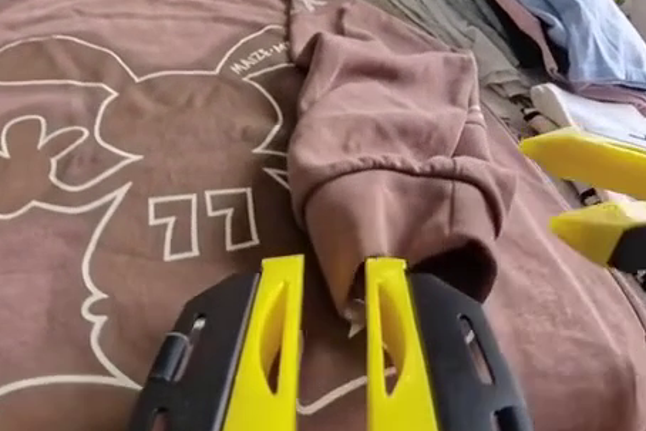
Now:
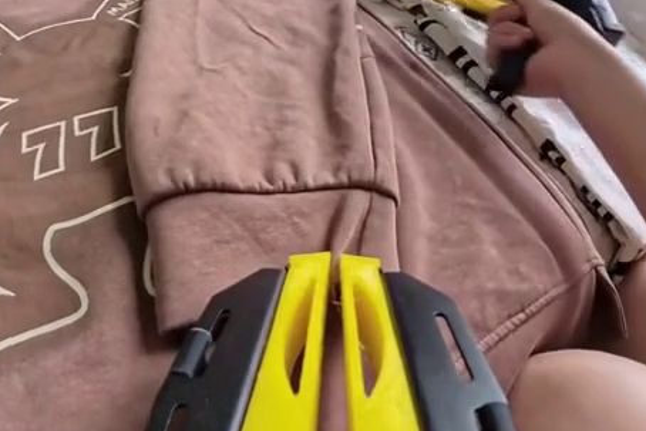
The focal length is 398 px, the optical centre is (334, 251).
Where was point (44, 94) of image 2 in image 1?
[170, 157]
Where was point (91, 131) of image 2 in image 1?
[225, 213]
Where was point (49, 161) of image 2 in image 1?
[180, 241]
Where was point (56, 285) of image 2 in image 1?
hidden
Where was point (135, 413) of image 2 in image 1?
out of view
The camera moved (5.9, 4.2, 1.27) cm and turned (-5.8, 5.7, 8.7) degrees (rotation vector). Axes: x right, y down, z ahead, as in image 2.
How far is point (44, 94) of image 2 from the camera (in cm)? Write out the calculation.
In image 1: (170, 157)
Lens distortion: too large to triangulate
Depth by eye ≈ 23.4 cm
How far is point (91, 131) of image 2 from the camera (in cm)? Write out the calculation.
In image 1: (225, 213)
Lens distortion: too large to triangulate
Depth by eye ≈ 22.4 cm
